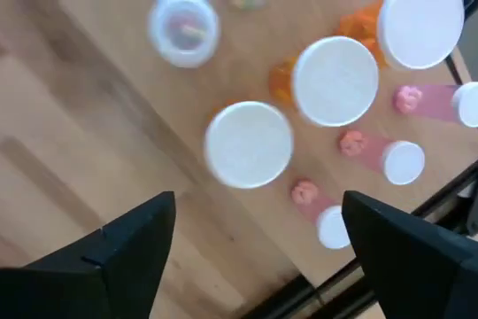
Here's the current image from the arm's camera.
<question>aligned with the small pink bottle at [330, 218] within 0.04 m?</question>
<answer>no</answer>
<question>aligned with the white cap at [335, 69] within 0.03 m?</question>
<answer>no</answer>
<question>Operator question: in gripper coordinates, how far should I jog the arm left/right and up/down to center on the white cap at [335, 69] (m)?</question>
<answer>Move 0.037 m to the right and 0.048 m up.</answer>
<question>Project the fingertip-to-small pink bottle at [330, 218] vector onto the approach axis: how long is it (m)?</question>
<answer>0.061 m along the approach axis.</answer>
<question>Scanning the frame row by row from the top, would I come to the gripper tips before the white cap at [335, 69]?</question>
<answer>No.</answer>
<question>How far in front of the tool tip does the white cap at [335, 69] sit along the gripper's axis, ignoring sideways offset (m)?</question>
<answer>That'd be 0.055 m.</answer>
